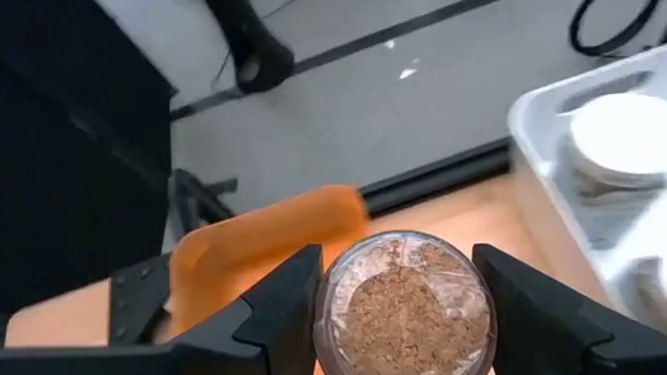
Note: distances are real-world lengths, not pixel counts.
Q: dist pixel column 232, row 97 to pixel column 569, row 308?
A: 169.9 cm.
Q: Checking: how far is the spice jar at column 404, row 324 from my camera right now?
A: 7.8 cm.
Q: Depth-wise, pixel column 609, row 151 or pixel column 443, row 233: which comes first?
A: Pixel column 609, row 151.
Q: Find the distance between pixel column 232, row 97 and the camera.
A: 166.5 cm.
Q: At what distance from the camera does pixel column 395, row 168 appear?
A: 129.5 cm.
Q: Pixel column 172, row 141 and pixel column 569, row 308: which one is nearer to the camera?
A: Pixel column 569, row 308.
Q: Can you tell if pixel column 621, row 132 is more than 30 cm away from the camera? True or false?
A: False.
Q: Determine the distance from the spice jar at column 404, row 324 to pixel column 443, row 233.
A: 23.0 cm.
